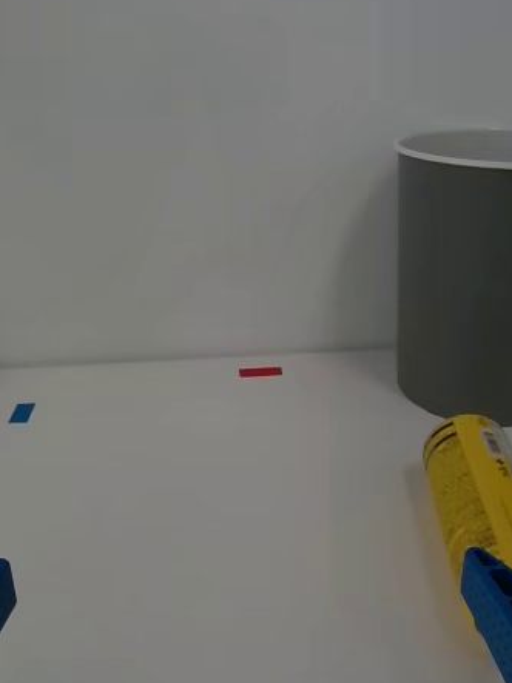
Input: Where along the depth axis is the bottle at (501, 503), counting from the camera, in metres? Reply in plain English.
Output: The camera is separated from the bottle at (501, 503) by 0.359 m.
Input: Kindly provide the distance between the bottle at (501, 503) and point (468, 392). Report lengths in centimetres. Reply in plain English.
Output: The bottle at (501, 503) and point (468, 392) are 19.2 cm apart.
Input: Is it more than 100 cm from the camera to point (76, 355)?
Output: nope
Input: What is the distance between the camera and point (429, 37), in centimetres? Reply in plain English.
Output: Point (429, 37) is at a depth of 57.3 cm.
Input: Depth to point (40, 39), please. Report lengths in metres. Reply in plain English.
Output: Relative to the camera, point (40, 39) sits at a depth of 0.553 m.
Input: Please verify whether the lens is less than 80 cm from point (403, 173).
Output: yep
